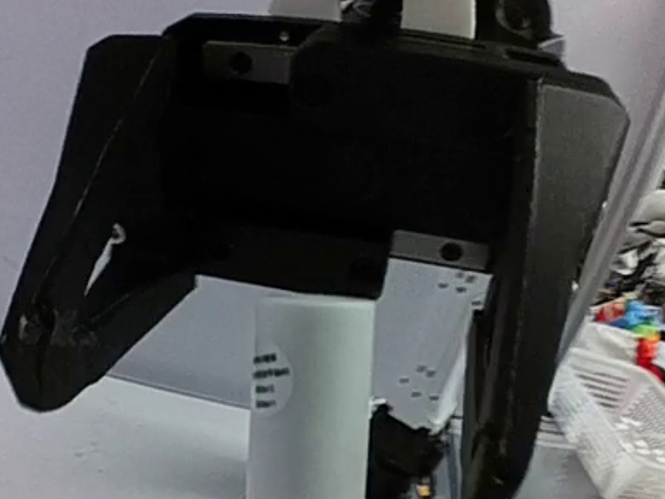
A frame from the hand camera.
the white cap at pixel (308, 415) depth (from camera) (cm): 7.4
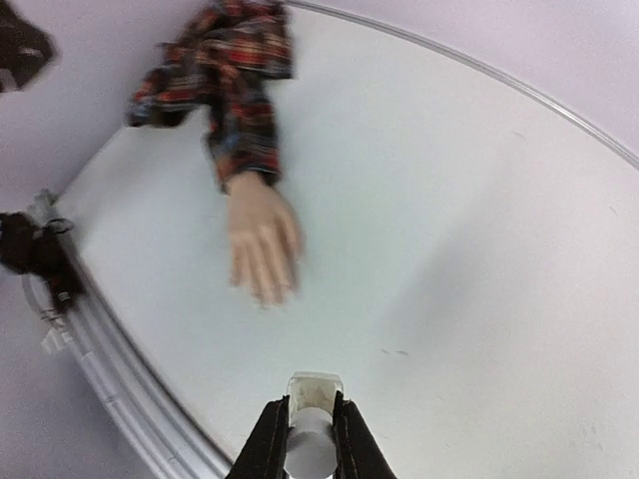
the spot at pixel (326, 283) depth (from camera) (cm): 41.5
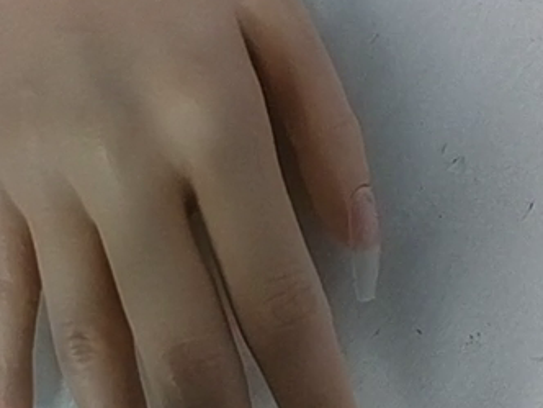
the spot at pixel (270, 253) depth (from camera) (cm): 10.3
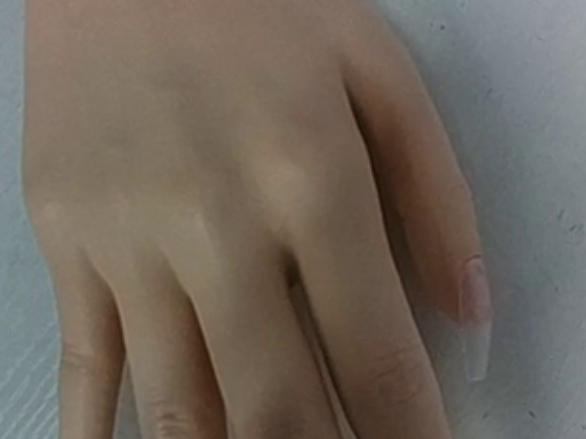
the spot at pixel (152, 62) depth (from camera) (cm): 12.0
